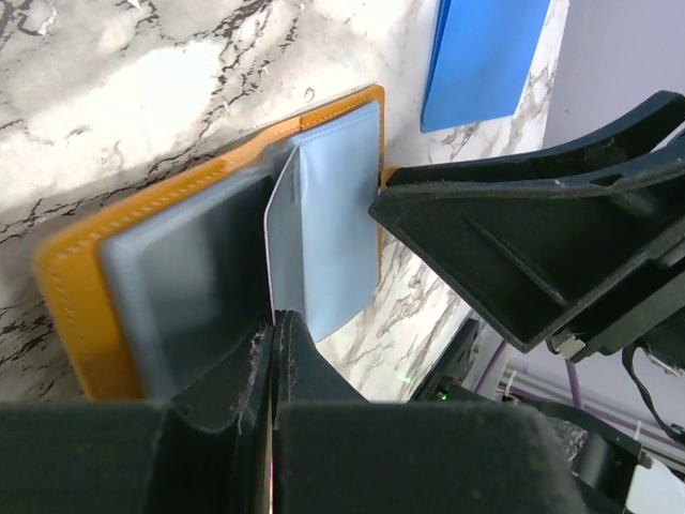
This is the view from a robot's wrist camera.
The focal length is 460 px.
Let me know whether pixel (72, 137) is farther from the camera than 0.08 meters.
Yep

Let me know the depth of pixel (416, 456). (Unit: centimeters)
3.2

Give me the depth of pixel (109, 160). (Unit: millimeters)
109

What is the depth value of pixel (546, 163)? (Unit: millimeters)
205

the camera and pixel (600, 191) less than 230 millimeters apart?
Yep

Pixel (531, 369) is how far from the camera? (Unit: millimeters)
690

